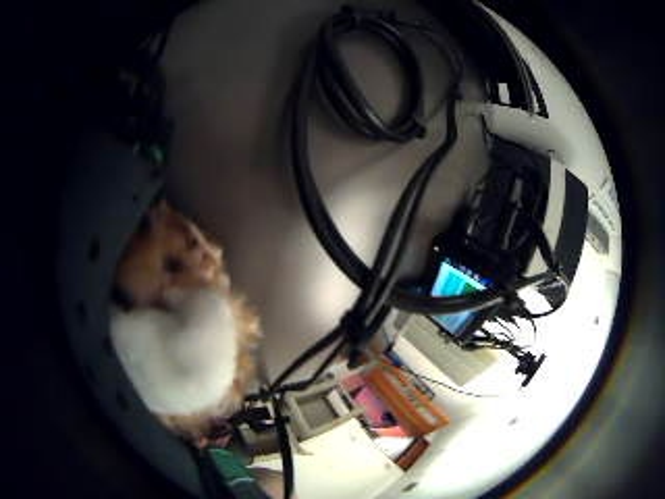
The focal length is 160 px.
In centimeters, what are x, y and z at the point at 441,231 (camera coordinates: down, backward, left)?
(-1.0, -16.8, -12.5)

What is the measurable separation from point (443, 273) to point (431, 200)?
82 mm

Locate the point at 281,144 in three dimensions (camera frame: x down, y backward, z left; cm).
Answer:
(-4.2, -5.9, 2.4)

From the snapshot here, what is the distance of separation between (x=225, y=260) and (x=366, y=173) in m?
0.090

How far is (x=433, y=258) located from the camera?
167 mm

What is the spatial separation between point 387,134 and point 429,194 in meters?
0.089

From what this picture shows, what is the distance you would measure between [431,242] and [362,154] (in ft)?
0.440

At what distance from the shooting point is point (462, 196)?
16.8 cm

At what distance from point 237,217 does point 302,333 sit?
4.07 inches

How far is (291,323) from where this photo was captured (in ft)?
0.344

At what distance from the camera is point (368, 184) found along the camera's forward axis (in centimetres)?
9.0

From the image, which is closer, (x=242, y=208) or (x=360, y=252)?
(x=242, y=208)

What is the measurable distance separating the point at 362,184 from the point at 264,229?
5.9cm

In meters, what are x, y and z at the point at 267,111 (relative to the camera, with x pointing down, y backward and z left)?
(-0.054, -0.049, 0.029)

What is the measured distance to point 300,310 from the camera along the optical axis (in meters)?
0.104

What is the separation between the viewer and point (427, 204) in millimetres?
135

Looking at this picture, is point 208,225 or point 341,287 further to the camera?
point 341,287

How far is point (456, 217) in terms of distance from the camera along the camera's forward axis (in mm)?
174

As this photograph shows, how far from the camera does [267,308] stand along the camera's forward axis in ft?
0.291

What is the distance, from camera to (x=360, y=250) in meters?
0.107
